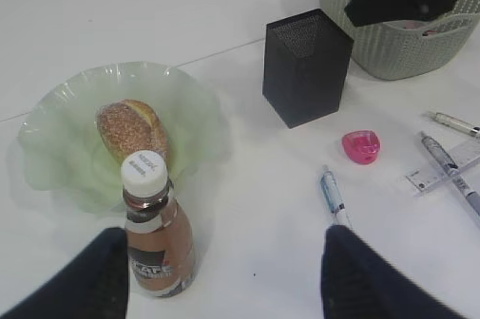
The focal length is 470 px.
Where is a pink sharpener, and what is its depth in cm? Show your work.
Pixel: (360, 144)
Endpoints: (343, 147), (379, 147)
Apparent span = 379 - 343 = 36 px
Actual span ~ 3.9 cm
Distance from the camera = focal length * actual span / apparent span = 470 * 3.9 / 36 = 50.9 cm
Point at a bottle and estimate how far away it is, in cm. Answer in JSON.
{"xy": [157, 225], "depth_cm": 35.6}
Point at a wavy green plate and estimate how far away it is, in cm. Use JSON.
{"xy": [67, 157], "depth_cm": 53.3}
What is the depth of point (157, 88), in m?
0.571
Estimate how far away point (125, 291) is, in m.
0.116
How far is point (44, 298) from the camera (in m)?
0.084
